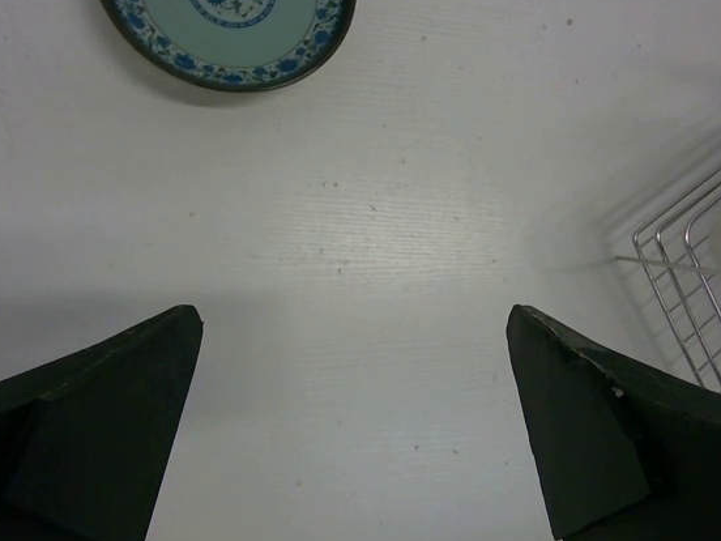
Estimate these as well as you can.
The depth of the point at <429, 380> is 0.356 m.
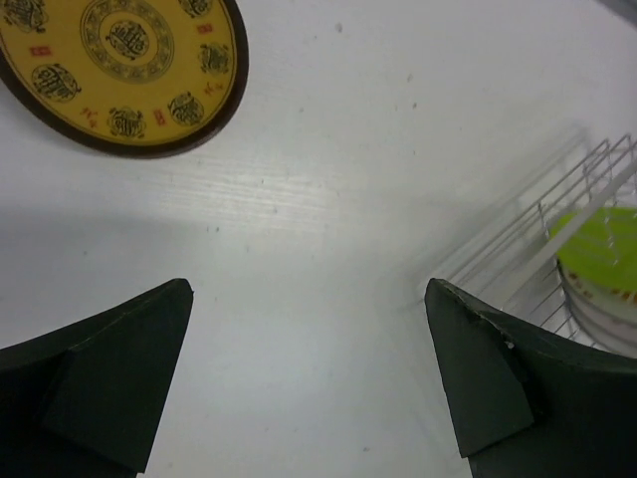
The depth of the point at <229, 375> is 0.329 m.
